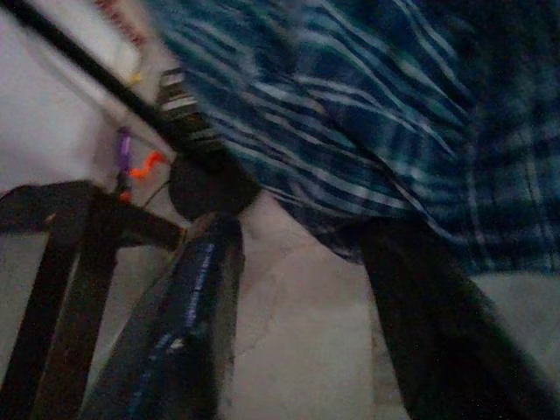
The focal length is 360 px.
Of the two, the spot at pixel [209, 268] and the spot at pixel [206, 43], the one nearest the camera is the spot at pixel [209, 268].
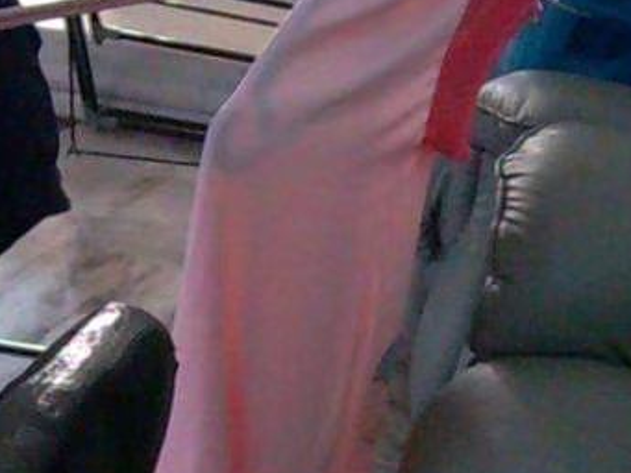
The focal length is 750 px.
Of the two, the spot at pixel [272, 246] and the spot at pixel [493, 366], the one nearest the camera is the spot at pixel [272, 246].
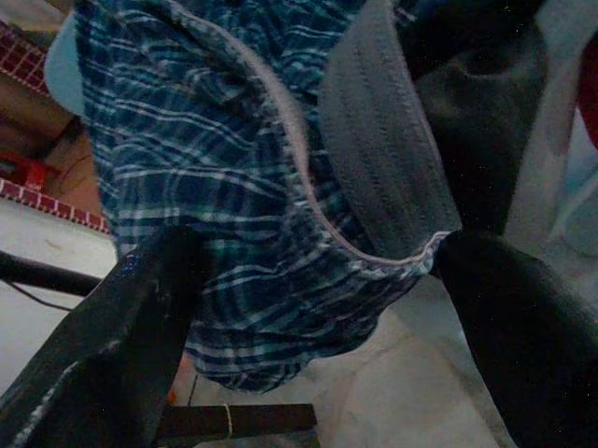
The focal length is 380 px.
Of the two, the spot at pixel [64, 77] and the spot at pixel [567, 262], the one nearest the camera is the spot at pixel [64, 77].
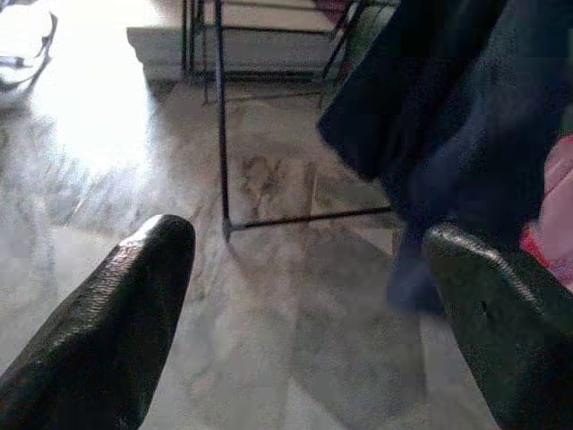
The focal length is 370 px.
Of the two, the spot at pixel [498, 292] and the spot at pixel [99, 229], the one nearest the camera is the spot at pixel [498, 292].
